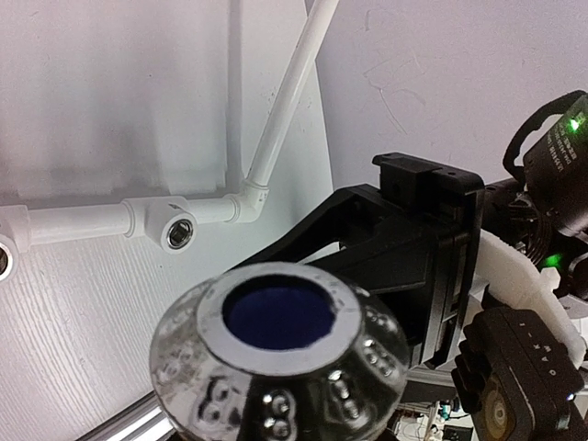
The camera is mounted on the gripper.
Question: Camera distance of point (503,424)? Measure in m.
Answer: Somewhere near 0.057 m.

Question: Estimate the true distance between point (410,227) and point (61,211). Measure in m.
Answer: I get 0.225 m.

Question: Is point (232,310) more than 0.2 m from where the picture was taken?
Answer: No.

